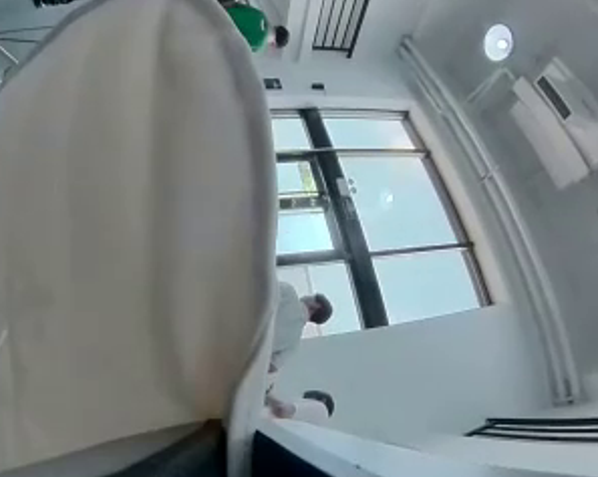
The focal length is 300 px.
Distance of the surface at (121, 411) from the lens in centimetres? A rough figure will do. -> 9 centimetres.
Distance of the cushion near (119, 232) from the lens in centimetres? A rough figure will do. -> 10 centimetres.
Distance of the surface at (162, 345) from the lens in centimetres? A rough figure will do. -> 10 centimetres.
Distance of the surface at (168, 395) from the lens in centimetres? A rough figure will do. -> 10 centimetres.
